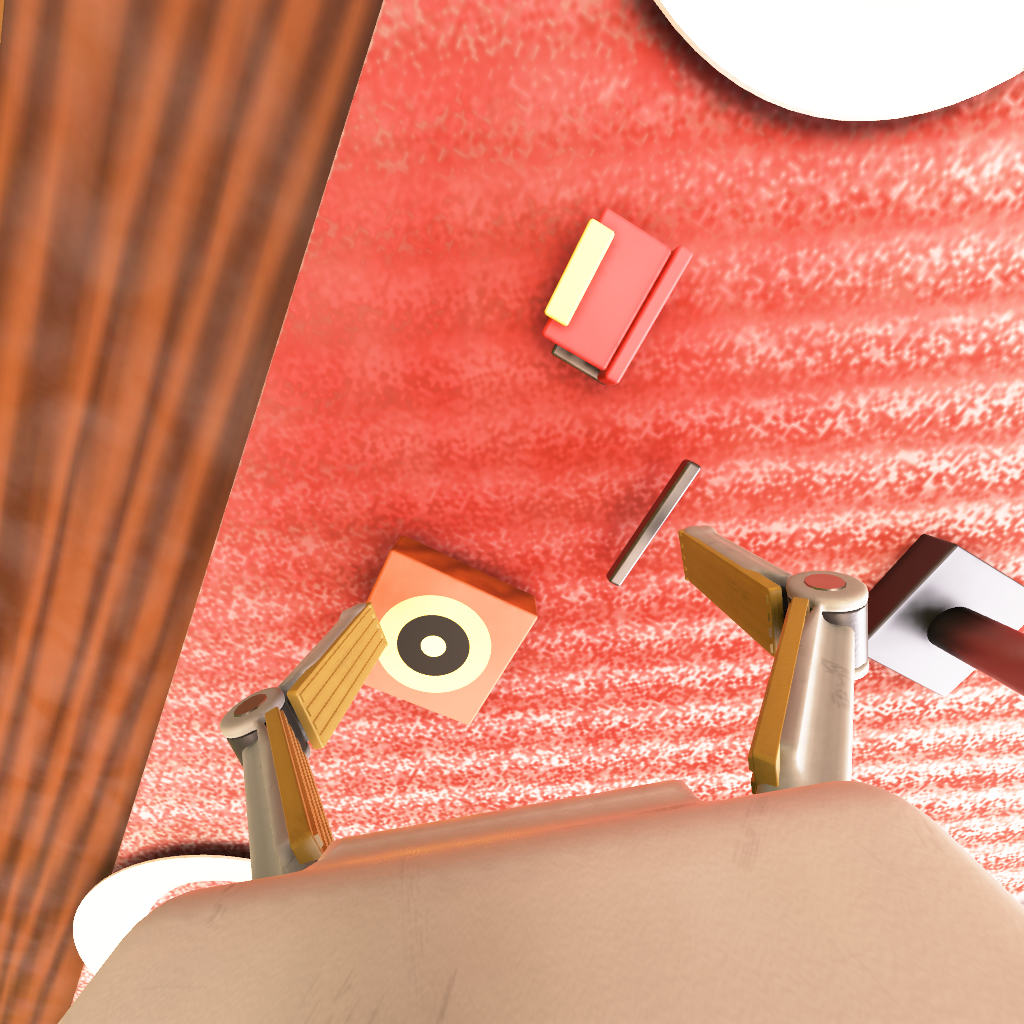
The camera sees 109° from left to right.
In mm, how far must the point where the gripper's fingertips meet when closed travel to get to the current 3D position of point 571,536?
56

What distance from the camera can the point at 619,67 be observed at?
14.9 centimetres

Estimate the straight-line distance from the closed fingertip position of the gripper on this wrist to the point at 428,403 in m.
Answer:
0.108

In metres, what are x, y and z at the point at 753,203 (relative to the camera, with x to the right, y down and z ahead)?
(0.111, -0.141, 0.164)

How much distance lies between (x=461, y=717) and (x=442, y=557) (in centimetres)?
10.3

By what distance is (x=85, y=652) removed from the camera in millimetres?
240

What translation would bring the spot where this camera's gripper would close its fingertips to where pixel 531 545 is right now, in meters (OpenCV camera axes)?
(0.005, -0.016, 0.045)

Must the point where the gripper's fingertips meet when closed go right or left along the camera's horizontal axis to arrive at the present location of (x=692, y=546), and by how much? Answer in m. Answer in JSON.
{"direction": "right", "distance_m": 0.067}

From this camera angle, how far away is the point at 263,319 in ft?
0.598

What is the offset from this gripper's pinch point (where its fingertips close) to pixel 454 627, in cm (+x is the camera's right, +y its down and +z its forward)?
(-3.9, 2.9, 3.5)

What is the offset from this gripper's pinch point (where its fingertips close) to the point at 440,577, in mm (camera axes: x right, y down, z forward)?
(-45, -1, 26)

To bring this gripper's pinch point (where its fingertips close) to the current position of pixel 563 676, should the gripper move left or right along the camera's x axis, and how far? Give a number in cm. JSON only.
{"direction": "right", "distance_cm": 2.9}

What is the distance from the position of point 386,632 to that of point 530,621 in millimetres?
82

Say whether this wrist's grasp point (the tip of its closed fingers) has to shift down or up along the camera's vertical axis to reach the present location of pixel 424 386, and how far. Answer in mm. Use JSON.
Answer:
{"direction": "up", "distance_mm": 101}

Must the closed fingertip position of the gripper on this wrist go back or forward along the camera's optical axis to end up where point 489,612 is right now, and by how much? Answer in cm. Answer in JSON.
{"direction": "forward", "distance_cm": 3.3}

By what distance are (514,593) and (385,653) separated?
8.2cm

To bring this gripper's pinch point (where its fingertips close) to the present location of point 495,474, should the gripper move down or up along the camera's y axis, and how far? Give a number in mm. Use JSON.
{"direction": "up", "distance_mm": 57}

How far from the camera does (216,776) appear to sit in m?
0.264

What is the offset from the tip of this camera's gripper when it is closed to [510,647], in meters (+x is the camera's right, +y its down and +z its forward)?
(-0.007, 0.042, 0.040)

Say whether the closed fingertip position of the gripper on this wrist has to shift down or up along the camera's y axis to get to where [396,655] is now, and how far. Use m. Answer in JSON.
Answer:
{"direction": "down", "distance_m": 0.047}
